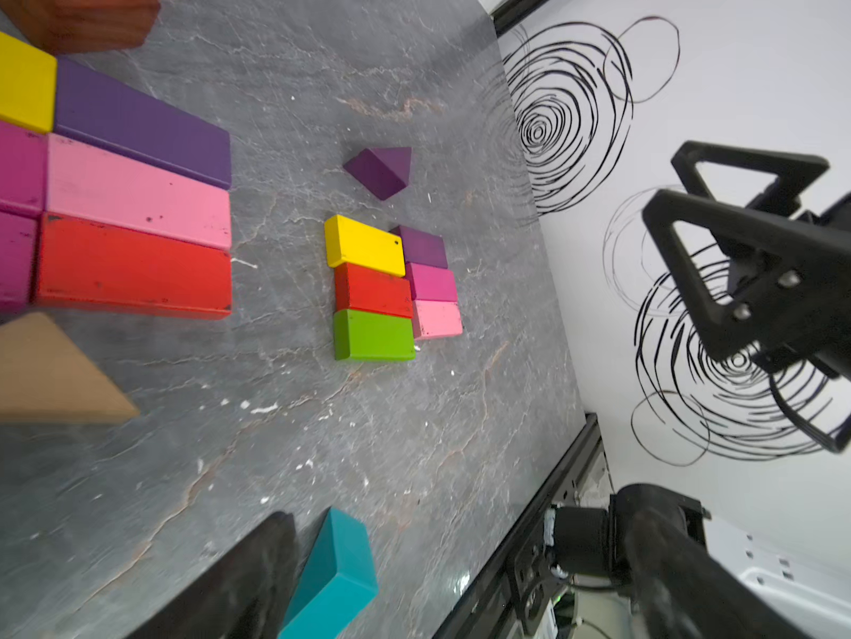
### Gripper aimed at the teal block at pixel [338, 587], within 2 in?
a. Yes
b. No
b

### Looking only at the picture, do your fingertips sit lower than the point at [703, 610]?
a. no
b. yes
a

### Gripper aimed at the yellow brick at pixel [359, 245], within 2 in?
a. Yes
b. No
b

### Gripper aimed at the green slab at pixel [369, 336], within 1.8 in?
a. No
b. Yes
a

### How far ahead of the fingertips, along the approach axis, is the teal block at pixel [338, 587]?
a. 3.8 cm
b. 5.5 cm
a

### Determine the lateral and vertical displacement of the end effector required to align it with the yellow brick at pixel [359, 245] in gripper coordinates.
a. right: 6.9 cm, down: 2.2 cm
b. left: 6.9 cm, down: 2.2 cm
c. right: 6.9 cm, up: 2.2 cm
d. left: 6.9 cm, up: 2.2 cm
d

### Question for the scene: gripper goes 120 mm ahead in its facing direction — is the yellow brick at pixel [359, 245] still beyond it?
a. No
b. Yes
b

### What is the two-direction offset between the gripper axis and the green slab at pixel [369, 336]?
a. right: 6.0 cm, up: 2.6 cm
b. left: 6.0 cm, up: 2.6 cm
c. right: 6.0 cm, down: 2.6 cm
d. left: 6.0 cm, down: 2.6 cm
d

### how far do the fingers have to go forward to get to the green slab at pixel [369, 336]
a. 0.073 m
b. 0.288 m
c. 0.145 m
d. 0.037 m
c

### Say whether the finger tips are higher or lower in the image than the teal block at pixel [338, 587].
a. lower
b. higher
b

